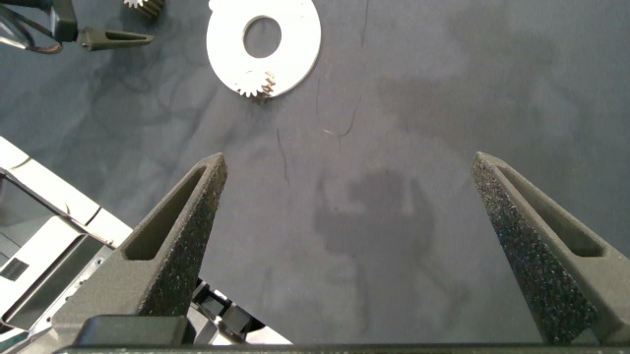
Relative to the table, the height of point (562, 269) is 27.4 cm.
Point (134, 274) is 29.6 cm above the table.
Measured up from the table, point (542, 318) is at 26.6 cm.
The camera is 36.0 cm above the table.
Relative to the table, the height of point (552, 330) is 27.0 cm.
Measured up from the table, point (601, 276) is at 27.9 cm.
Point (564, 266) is 27.5 cm above the table.
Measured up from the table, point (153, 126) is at 0.0 cm.
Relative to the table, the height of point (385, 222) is 0.0 cm.
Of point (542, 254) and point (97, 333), point (542, 254) is lower.
